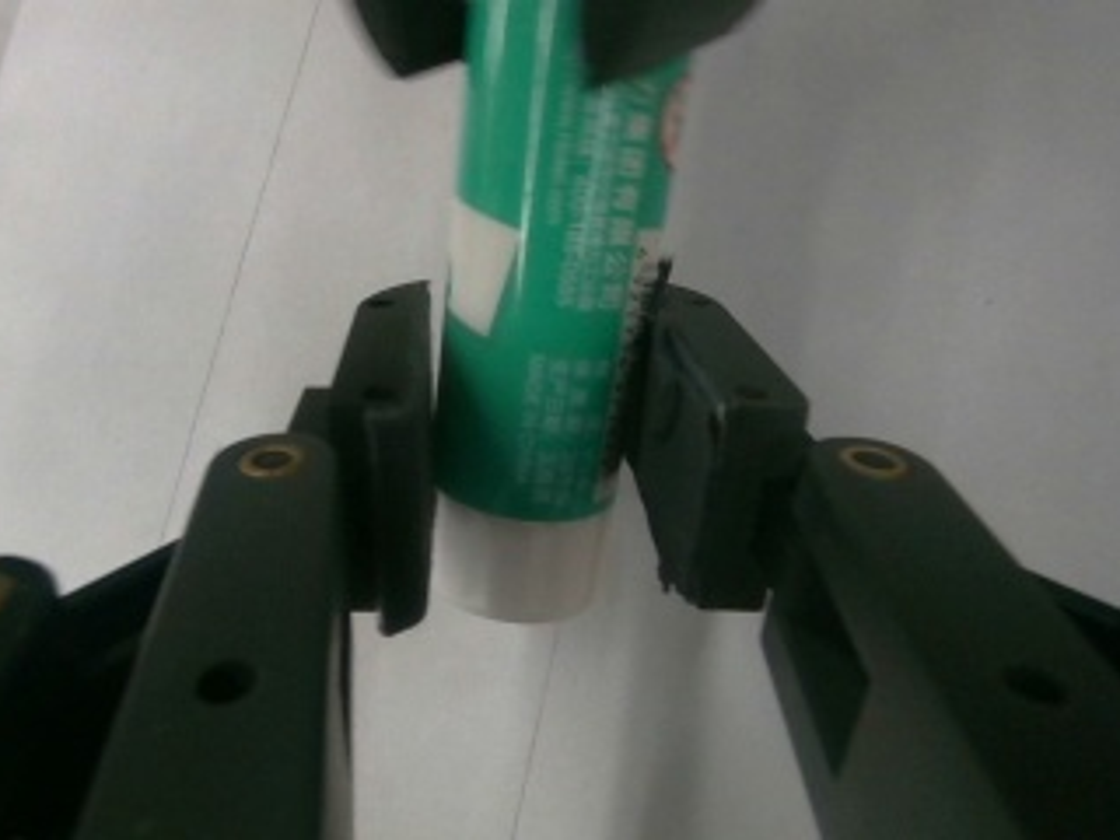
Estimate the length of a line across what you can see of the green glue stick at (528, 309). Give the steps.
Real size ≈ 2.0 cm
Opposite edges: (449, 303), (637, 318)
Size in the image = √((637 − 449)² + (318 − 303)²) = 189 px
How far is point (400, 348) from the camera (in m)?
0.078
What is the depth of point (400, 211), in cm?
16.1
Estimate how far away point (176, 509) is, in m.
0.166
